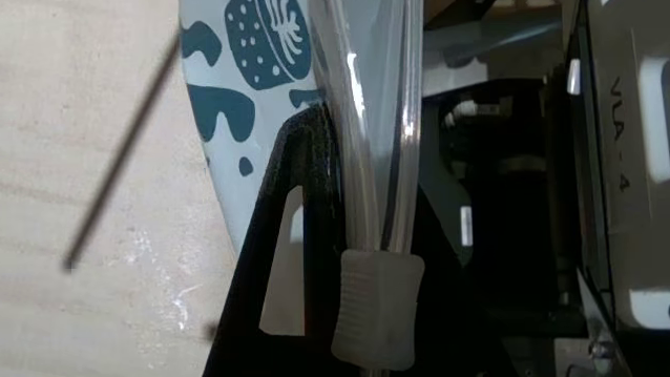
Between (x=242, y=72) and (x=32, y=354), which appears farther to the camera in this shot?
(x=32, y=354)

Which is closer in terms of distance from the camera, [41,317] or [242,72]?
[242,72]

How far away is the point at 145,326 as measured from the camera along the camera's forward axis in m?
0.20

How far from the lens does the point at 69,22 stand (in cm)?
22.0

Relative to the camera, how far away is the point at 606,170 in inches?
15.30

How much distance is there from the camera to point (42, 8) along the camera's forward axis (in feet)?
0.72

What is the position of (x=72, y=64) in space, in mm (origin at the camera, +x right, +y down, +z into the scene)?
(-87, -41, 217)

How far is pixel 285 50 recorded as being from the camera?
0.13m

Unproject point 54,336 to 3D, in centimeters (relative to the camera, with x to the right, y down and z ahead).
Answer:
(-8.5, 4.5, 20.2)

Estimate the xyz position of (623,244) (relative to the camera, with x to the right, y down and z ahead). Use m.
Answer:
(0.149, 0.028, 0.371)

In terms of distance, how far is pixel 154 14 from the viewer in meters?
0.22

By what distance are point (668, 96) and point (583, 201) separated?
0.287 ft

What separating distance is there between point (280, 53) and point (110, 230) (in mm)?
106

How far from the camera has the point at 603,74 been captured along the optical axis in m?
0.39

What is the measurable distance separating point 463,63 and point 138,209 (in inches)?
23.77

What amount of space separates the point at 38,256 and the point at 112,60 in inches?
2.65

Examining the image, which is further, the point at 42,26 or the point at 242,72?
the point at 42,26

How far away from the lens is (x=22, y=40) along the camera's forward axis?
21.7 centimetres

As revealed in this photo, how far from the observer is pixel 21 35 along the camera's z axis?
0.22 meters

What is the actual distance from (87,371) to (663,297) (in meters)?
0.29

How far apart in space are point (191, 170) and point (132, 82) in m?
0.04
